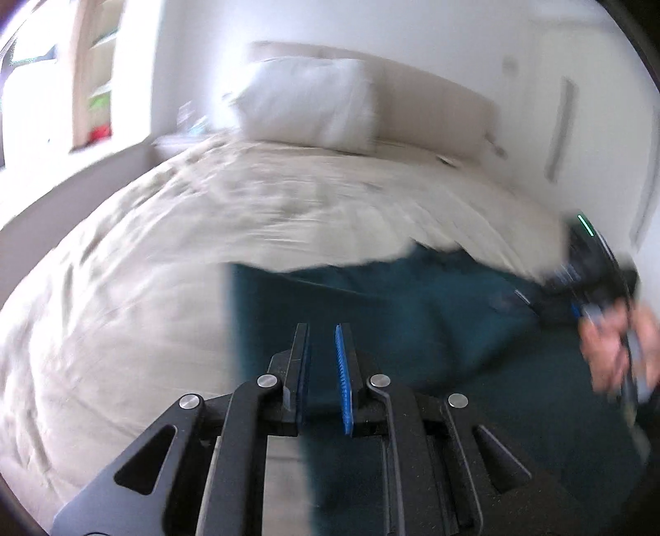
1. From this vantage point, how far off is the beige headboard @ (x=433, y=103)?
About 140.7 centimetres from the camera.
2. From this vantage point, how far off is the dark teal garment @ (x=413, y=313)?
About 26.5 centimetres from the camera.
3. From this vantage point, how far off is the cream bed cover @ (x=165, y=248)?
About 30.7 centimetres from the camera.
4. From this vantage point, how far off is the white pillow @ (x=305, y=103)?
About 85.8 centimetres from the camera.
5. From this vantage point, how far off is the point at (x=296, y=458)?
About 13.7 centimetres from the camera.
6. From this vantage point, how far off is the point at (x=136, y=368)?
About 16.3 centimetres from the camera.
